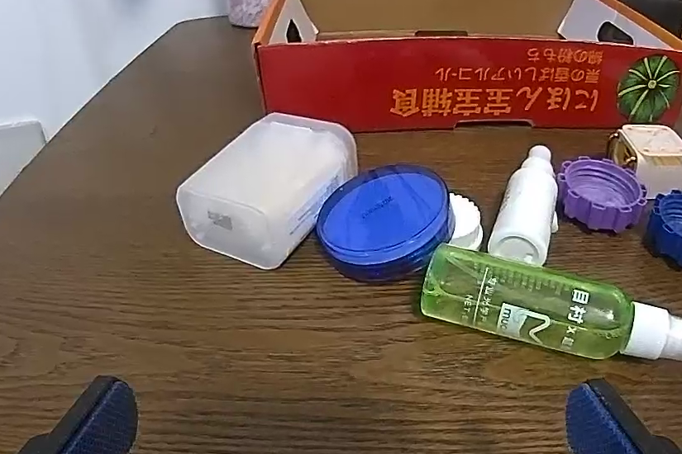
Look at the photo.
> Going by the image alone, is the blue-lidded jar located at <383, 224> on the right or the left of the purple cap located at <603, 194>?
Left
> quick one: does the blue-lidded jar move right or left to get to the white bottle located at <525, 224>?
Right
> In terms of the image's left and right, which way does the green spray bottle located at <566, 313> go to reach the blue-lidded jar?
Left
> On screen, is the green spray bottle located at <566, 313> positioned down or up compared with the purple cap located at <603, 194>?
Down
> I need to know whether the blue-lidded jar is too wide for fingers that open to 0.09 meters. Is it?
No
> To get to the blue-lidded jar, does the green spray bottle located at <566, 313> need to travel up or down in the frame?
Up
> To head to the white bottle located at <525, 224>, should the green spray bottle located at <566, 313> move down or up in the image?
Up
